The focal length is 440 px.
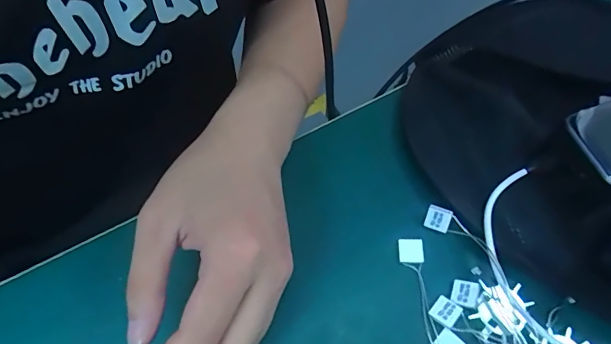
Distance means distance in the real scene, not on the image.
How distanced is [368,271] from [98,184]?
0.276m

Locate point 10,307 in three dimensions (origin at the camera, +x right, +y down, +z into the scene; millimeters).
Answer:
(-181, 84, 270)

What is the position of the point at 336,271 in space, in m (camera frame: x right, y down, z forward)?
(0.022, 0.069, 0.304)

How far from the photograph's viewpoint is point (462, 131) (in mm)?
323

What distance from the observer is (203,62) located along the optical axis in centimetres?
41.8

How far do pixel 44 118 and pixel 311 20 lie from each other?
0.270 meters

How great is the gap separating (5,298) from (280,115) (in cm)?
20.5

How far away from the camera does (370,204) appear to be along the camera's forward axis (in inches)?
12.54

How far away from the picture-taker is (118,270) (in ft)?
0.943

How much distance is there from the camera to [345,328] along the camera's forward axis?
28.1 cm

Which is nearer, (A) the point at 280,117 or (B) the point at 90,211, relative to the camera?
(A) the point at 280,117

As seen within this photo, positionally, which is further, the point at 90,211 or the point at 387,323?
the point at 90,211

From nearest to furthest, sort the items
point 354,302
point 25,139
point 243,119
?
1. point 243,119
2. point 354,302
3. point 25,139

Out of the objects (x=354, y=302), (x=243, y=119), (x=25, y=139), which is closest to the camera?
(x=243, y=119)

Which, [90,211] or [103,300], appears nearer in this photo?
[103,300]

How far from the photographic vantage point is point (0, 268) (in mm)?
377

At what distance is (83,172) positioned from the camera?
0.419m

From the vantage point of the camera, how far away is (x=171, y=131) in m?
0.426

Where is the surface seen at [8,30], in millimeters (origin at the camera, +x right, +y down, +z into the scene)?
(-149, -71, 221)

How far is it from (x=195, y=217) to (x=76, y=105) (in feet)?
0.893

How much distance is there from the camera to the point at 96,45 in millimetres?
272

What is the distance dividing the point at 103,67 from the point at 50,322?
0.164 meters

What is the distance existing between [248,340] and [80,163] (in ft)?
0.961
